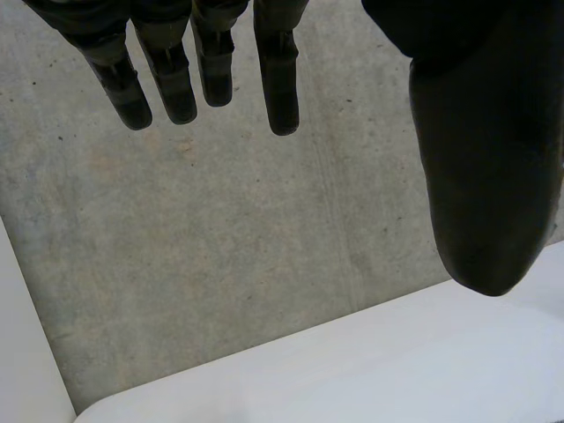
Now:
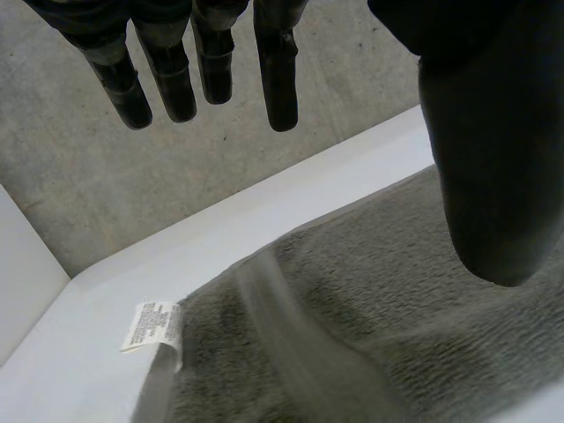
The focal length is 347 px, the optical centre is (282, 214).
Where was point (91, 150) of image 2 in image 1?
[126, 294]
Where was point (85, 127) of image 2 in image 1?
[126, 274]
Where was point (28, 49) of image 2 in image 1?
[96, 206]
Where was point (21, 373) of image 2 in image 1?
out of view
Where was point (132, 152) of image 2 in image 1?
[163, 300]
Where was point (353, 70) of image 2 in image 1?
[376, 250]
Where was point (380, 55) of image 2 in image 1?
[402, 240]
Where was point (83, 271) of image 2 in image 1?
[91, 406]
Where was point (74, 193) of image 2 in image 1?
[101, 330]
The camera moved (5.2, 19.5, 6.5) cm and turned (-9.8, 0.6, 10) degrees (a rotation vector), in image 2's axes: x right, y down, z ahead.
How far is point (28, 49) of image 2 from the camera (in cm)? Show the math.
Same point in image 1: (96, 206)
Lens distortion: small
Corrected for the turn = (96, 206) rotated by (9.8, -0.6, -10) degrees = (86, 180)
Disparity in y = 180 - 49 = 131 px
Pixels from centre = 180 - 214 = -34 px
Depth = (focal length · move down - pixels from centre · move ahead) / disparity = (347 · 19.5 - (-34) · 6.5) / 131 = (6766.5 - (-221)) / 131 = 6987.5 / 131 = 53.3 cm
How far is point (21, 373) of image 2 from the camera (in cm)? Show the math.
Same point in image 1: out of view, so can't triangulate
Depth by eye ≈ 34.2 cm
